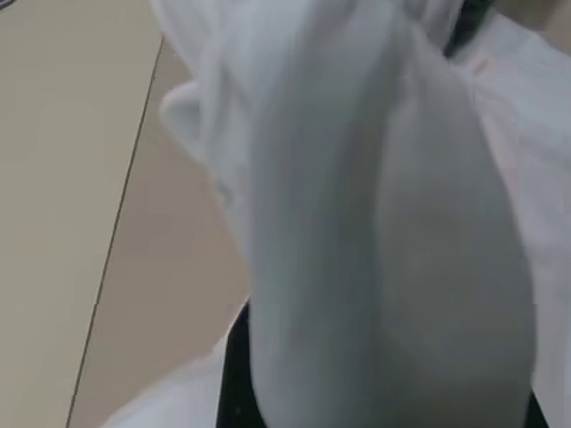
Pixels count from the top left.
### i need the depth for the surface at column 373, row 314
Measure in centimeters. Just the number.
7.4

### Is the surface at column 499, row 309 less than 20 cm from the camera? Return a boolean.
true

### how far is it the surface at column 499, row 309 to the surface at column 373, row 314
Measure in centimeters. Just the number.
1.8

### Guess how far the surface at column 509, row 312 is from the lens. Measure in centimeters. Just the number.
7.7

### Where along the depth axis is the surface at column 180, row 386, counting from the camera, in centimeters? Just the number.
22.2

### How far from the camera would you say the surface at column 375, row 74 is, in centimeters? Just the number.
7.6

